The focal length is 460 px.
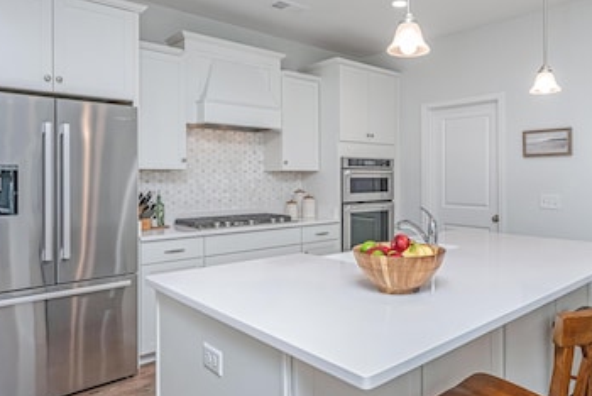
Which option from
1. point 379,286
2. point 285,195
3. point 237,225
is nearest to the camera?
point 379,286

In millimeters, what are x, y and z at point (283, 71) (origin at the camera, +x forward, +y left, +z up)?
(4312, 89, 1164)

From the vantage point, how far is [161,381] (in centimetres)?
188

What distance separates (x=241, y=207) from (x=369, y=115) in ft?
5.13

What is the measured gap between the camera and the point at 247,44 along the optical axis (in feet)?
14.5

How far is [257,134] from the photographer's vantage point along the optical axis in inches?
178

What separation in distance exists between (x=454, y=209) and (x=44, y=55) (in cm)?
348

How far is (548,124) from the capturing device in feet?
11.7

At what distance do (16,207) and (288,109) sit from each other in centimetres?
233

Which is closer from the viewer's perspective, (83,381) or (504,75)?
(83,381)

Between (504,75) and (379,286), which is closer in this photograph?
(379,286)

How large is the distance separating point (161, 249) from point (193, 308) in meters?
1.81

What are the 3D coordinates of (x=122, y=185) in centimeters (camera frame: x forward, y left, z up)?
(309, 107, 8)

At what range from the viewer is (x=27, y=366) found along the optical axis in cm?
281

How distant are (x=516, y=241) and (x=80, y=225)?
262 centimetres

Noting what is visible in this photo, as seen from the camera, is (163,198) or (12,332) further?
(163,198)

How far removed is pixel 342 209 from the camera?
441cm

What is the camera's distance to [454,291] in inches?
59.7

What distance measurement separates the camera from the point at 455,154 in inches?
171

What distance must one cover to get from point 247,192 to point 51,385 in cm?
219

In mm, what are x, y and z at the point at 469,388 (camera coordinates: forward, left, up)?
(1426, -562, -612)

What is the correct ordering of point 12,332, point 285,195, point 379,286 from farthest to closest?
point 285,195
point 12,332
point 379,286

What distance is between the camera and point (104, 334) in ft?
10.1
